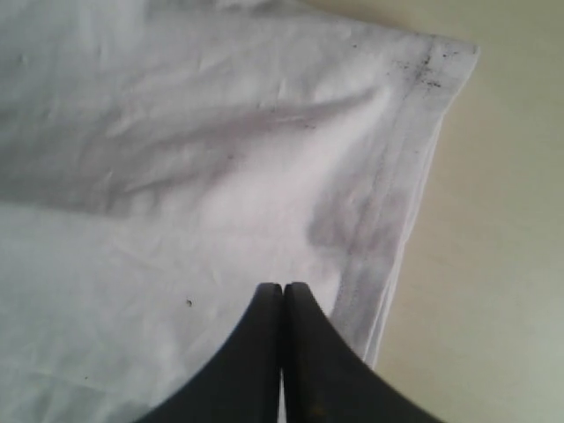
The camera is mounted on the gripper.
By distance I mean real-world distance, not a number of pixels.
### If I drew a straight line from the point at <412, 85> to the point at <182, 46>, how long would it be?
About 4.3 inches, straight-line.

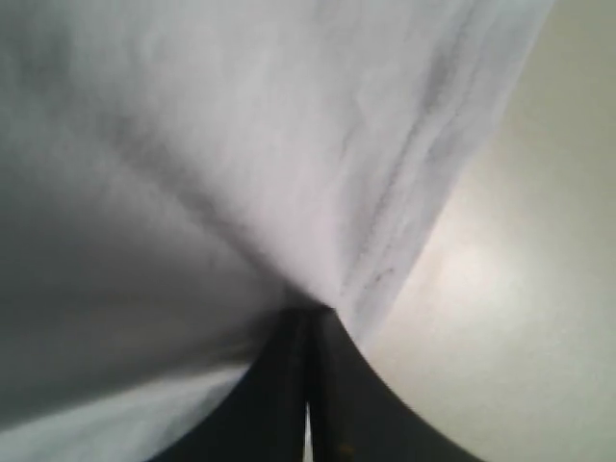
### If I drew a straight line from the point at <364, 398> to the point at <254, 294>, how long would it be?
About 1.9 inches, straight-line.

